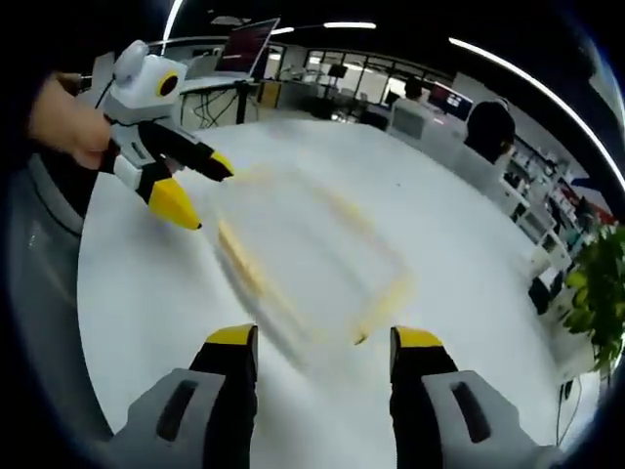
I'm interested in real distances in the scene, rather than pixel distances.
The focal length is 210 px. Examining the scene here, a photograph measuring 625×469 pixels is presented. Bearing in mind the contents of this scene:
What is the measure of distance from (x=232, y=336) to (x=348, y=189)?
325 millimetres

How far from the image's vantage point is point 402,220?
0.34 m

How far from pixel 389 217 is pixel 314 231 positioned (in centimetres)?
14.2

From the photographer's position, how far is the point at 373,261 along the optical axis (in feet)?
0.82

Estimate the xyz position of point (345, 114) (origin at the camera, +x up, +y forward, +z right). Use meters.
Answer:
(2.905, 4.255, 0.587)

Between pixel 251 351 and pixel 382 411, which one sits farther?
pixel 382 411

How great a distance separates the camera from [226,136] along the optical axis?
45.7cm

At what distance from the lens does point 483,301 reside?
0.24m

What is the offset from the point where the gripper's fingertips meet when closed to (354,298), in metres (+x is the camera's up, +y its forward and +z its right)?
(-0.007, 0.077, 0.023)

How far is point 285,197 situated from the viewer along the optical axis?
0.996 ft

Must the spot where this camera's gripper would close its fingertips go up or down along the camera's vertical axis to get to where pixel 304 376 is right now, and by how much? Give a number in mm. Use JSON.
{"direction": "down", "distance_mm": 56}

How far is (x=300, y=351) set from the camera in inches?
6.09

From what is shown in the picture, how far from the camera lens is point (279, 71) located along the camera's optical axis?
4026 mm

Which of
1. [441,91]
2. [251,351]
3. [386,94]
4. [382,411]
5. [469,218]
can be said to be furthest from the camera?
[386,94]

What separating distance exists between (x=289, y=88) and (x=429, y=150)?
4519mm

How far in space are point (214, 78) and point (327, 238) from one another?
0.75m

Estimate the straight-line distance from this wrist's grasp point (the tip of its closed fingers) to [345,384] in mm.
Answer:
67

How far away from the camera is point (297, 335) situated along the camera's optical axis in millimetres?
164

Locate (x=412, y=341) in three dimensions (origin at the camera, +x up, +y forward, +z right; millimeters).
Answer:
(-49, 82, 43)

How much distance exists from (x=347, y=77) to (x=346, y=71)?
0.44m

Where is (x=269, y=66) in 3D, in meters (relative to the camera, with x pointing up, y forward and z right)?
(4.379, 3.842, -1.312)

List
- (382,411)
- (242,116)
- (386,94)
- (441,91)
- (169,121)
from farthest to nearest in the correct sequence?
(386,94)
(441,91)
(242,116)
(169,121)
(382,411)

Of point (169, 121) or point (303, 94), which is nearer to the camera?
point (169, 121)

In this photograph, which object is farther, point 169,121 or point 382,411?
point 169,121

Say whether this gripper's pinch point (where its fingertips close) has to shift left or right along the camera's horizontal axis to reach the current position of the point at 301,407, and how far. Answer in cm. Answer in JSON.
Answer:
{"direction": "left", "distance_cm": 2.6}

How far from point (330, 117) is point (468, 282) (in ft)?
15.73

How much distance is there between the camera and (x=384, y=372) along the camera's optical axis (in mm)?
152
